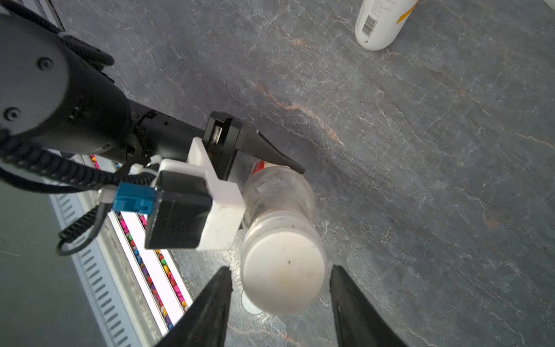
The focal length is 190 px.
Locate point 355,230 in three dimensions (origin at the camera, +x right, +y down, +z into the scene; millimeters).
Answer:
(110, 81, 277)

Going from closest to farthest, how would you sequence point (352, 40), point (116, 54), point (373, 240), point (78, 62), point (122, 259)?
point (78, 62), point (373, 240), point (122, 259), point (352, 40), point (116, 54)

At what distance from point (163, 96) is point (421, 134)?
16.56 inches

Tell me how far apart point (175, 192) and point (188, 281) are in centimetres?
24.4

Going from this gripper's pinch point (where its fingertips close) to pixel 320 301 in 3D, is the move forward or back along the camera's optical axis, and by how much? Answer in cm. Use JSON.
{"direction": "forward", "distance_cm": 16.9}

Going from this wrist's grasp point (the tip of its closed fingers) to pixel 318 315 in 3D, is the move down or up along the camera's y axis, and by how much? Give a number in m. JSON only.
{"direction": "down", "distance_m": 0.134}

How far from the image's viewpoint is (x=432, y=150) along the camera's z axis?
28.9cm

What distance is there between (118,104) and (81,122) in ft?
0.103

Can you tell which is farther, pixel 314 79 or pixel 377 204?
pixel 314 79

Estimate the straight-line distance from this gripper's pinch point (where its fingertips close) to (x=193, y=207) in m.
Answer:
0.055

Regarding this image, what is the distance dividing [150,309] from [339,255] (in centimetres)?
28.2

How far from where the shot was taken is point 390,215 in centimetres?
27.7

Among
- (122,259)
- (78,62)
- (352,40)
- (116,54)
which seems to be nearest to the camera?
(78,62)

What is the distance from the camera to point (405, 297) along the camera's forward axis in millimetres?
259

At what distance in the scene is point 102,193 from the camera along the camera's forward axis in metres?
0.097

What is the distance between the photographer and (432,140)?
11.47 inches

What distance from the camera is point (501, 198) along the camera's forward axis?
272 mm

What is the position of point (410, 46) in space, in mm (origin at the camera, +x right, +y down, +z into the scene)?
(217, -188, 319)

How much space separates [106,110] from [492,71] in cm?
49.4

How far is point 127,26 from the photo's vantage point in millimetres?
363

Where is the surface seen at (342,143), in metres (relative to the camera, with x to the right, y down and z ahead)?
(0.098, -0.036, 0.299)

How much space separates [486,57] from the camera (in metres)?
0.308

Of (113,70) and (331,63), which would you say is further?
(113,70)

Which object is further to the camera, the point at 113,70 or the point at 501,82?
the point at 113,70

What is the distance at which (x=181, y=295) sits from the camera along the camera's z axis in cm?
28.1

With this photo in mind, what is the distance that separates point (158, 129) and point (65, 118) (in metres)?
0.066

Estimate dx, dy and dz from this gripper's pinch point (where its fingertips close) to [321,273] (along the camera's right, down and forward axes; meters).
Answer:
(0.020, -0.004, -0.002)
